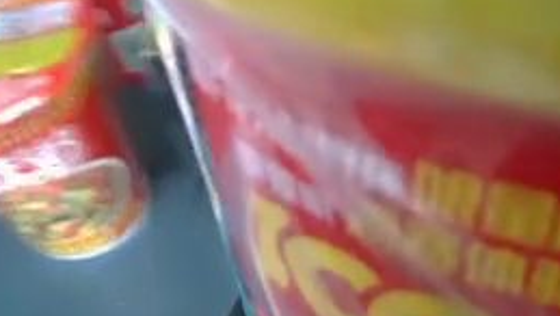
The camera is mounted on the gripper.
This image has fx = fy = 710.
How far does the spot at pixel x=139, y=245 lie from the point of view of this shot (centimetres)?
Around 36.5 centimetres
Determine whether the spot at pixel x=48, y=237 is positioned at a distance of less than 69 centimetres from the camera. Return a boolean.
True
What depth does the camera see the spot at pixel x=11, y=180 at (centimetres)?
Around 31.2 centimetres
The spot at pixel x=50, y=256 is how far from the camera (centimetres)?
Around 37.1 centimetres
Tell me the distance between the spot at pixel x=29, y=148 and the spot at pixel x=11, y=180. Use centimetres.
Around 2.0 centimetres
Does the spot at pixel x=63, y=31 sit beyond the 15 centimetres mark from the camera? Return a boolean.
True
